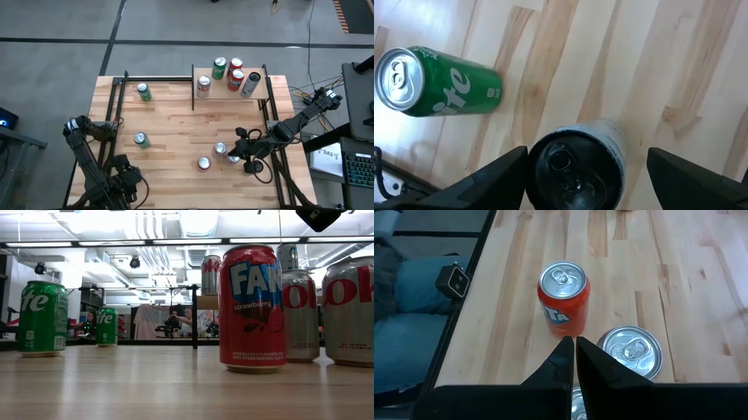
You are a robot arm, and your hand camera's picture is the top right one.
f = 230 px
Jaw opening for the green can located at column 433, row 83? roughly 0.059 m
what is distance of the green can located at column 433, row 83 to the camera It's 0.193 m away.
